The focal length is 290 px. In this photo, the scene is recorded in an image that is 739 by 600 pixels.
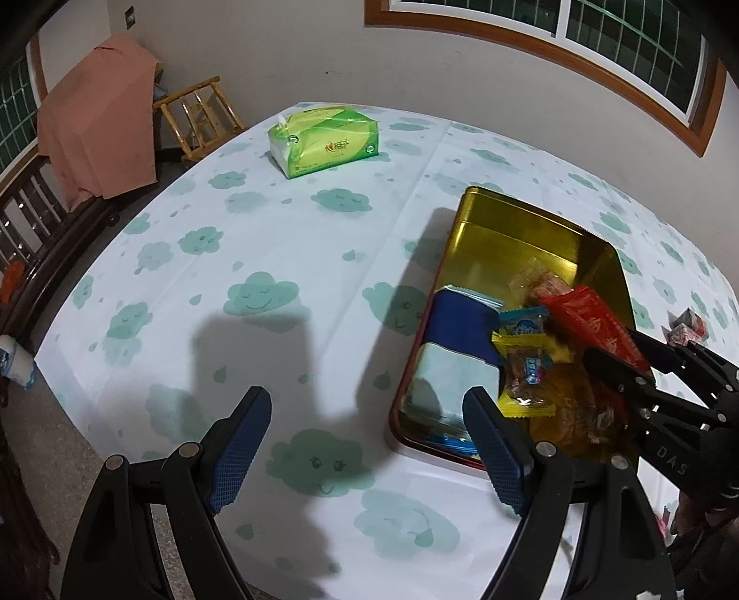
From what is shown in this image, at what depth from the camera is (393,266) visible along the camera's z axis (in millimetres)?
255

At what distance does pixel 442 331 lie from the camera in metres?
0.182

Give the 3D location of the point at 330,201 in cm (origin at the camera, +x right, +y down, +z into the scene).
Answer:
(-4.4, -11.1, 31.2)

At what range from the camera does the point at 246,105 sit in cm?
124.7

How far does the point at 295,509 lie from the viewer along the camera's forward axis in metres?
0.141

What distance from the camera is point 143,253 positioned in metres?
0.274

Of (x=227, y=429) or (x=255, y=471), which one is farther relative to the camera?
(x=255, y=471)

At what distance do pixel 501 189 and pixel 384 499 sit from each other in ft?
1.236

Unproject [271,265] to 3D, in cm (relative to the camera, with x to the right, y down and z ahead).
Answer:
(-9.1, -3.3, 25.7)

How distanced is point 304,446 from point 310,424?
1.6cm

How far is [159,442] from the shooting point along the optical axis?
157 mm

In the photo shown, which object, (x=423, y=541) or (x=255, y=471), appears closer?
(x=423, y=541)

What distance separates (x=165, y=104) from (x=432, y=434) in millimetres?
1672

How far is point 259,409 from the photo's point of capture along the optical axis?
94 mm

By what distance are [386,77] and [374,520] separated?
1.352m

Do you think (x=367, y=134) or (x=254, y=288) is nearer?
(x=254, y=288)

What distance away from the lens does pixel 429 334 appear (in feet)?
0.592

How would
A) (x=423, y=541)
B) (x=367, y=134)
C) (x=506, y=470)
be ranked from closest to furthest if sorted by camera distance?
(x=506, y=470) → (x=423, y=541) → (x=367, y=134)

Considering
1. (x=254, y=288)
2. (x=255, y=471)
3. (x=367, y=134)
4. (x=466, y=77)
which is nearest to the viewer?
(x=255, y=471)

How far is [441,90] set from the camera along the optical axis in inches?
36.43

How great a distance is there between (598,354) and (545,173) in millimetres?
388

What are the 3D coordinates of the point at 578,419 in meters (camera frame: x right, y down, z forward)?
(0.137, 0.076, 0.141)

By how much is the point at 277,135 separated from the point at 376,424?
1.139 feet
